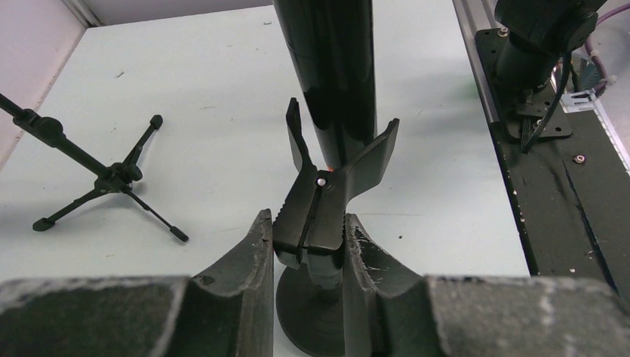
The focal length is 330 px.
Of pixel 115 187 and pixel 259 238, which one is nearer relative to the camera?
pixel 259 238

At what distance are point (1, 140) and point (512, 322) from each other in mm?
720

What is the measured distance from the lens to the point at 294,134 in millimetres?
158

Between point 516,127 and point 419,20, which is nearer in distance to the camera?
point 516,127

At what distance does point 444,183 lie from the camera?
37.5 cm

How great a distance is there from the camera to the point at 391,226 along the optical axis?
0.359 metres

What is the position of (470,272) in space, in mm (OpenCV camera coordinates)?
(156, 94, 322)

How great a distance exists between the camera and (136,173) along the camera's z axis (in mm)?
409

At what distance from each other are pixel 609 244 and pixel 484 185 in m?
0.122

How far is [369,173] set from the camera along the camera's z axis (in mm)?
160

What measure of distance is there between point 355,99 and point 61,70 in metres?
0.694

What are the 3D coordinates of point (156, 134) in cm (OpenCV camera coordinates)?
(-23.5, -6.5, 48.2)

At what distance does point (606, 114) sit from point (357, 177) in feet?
1.344

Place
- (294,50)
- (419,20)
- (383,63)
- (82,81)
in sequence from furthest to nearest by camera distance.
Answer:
(82,81)
(419,20)
(383,63)
(294,50)

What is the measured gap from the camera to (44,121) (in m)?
0.297

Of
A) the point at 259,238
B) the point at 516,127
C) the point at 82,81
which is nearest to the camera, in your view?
the point at 259,238

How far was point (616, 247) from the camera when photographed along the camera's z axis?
30.8 centimetres

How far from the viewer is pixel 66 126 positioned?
0.523 m

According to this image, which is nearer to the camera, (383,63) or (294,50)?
(294,50)

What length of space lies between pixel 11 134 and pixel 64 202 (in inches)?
8.17

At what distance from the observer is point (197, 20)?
2.028ft

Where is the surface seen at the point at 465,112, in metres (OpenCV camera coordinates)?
(0.197, -0.087, 0.421)

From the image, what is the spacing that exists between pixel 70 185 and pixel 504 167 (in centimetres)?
57.2
